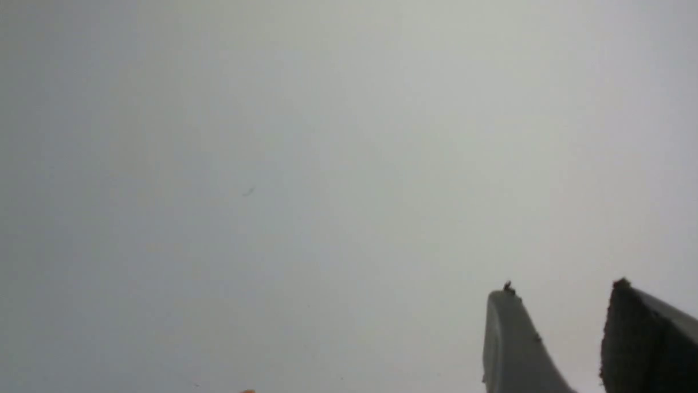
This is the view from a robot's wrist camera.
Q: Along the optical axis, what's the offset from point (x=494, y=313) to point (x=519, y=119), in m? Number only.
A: 0.418
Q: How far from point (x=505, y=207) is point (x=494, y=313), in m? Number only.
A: 0.447
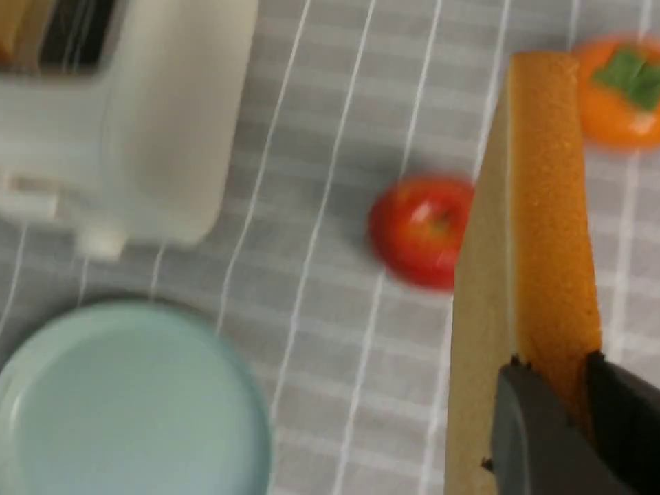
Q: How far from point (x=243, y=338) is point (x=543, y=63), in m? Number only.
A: 0.292
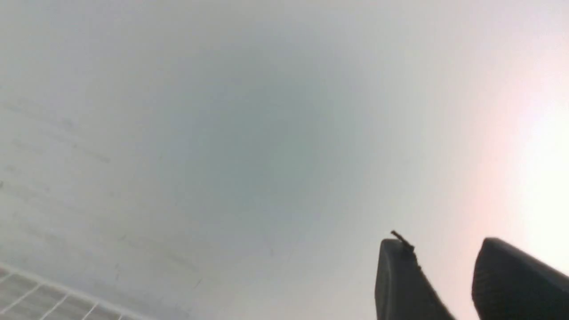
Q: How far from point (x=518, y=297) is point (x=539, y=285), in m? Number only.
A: 0.009
